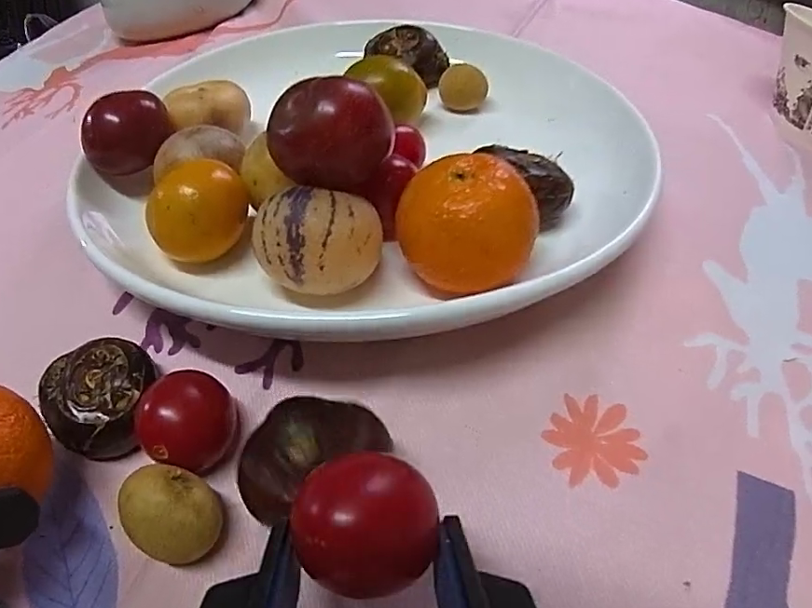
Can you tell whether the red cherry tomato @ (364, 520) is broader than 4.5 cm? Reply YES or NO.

NO

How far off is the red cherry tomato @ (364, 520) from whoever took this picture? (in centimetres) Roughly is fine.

I'd say 11 cm.

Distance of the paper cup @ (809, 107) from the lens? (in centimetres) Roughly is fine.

The paper cup @ (809, 107) sits about 25 cm away.

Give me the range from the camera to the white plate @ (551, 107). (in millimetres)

It's 263 mm away.

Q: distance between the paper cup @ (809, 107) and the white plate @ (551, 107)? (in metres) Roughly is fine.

approx 0.18 m

